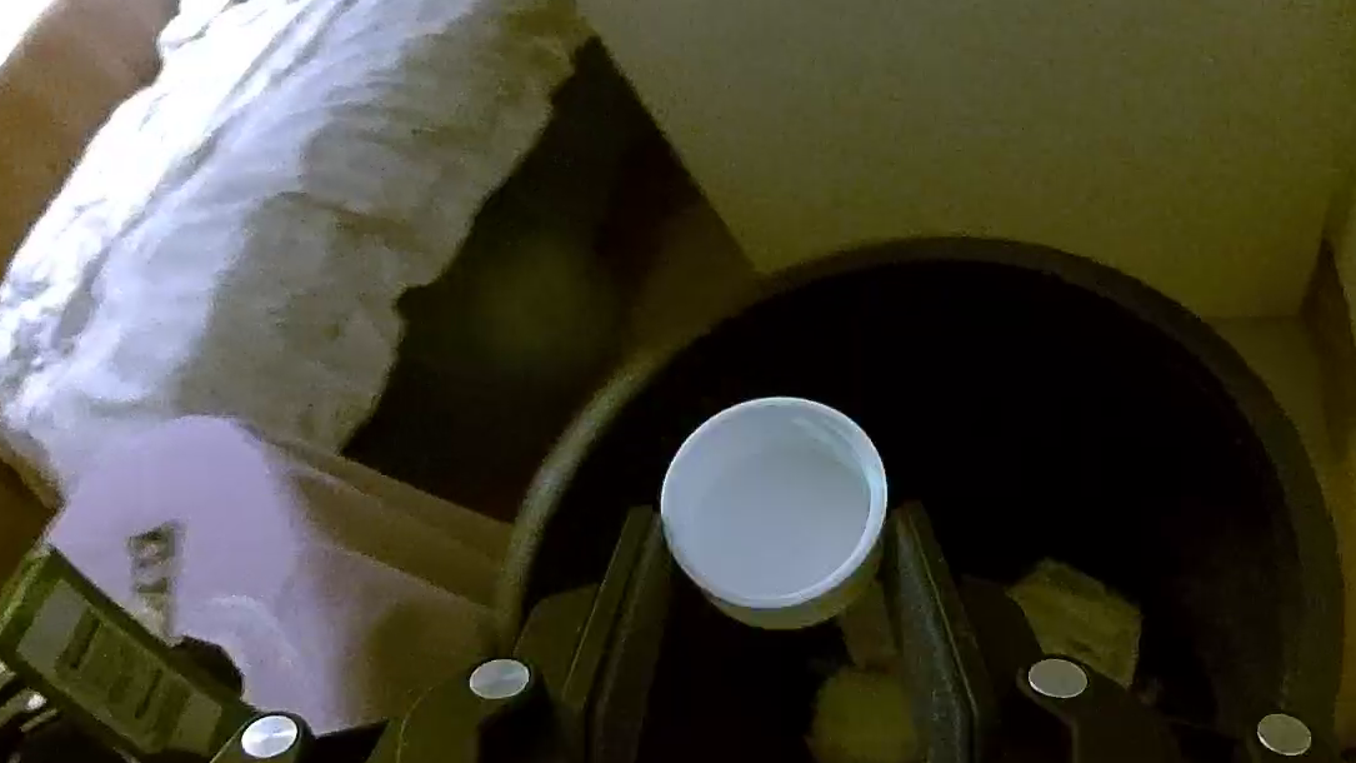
From where the picture was taken, the white round lid is about 118 mm away.
A grasp on the white round lid requires a jaw opening of about 35 mm.
